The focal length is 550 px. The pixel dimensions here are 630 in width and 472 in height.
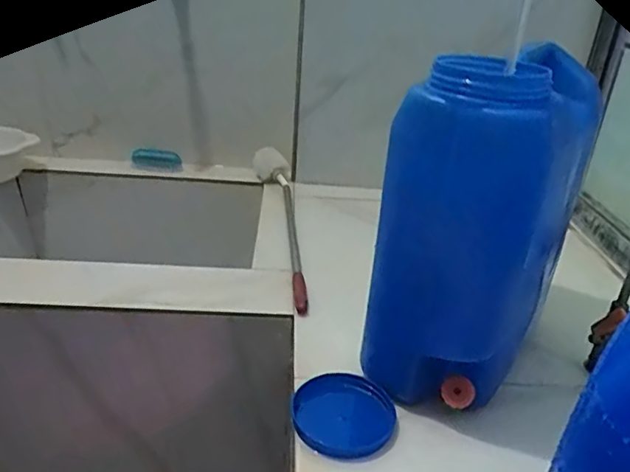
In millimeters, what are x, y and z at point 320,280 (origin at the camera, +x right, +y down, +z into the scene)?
(9, 76, 939)

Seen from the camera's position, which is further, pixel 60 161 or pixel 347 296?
pixel 60 161

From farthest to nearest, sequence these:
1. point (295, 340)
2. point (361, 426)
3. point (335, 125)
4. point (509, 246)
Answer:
point (335, 125) > point (295, 340) > point (361, 426) > point (509, 246)

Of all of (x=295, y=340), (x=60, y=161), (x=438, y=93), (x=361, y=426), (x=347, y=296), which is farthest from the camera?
(x=60, y=161)

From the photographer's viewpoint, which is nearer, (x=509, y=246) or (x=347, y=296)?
(x=509, y=246)

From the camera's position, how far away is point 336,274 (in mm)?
968

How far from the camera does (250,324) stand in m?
0.844

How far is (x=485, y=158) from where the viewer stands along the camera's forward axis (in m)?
0.532

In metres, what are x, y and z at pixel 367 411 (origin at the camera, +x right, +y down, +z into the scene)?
(0.062, 0.209, 0.655)

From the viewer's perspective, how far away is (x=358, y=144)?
52.87 inches

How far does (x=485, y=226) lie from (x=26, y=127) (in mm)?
881

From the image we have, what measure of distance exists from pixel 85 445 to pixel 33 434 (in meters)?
0.085

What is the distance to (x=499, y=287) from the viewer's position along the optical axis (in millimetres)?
595

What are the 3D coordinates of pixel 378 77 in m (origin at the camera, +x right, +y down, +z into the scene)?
(0.144, -0.361, 1.254)

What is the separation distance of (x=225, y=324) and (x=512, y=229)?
46.1 centimetres

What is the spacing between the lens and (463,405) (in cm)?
64.4

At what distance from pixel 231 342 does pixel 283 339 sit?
8.5 cm

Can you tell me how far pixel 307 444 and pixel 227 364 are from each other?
0.298m

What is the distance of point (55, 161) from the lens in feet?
3.705

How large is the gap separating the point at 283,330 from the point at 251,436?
0.235 metres

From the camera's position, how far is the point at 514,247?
22.39 inches

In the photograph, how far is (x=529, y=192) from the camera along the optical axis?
1.767 ft

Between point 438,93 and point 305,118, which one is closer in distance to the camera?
point 438,93
